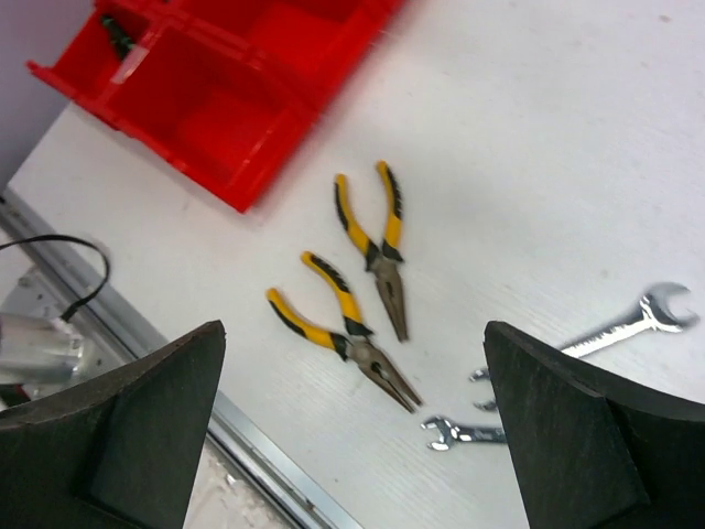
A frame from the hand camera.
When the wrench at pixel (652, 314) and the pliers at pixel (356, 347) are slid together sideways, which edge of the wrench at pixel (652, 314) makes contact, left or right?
left

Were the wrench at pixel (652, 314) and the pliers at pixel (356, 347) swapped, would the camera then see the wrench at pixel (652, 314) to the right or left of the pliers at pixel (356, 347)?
left

